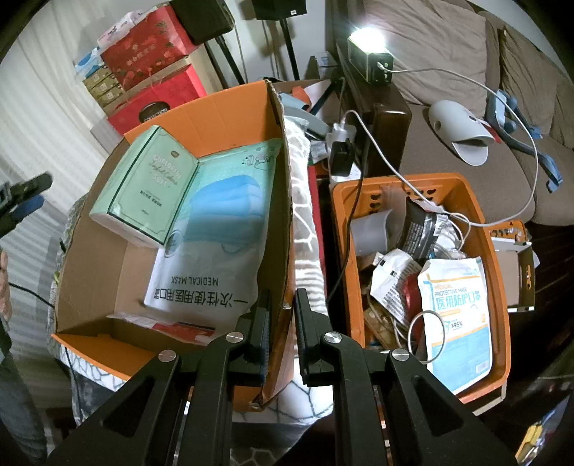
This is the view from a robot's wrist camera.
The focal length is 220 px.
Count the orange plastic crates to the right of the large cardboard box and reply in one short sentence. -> There is one orange plastic crate.
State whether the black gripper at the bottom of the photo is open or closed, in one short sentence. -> The gripper is open.
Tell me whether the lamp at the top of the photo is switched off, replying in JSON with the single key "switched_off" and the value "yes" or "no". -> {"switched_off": "no"}
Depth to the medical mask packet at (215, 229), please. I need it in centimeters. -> 21.3 cm
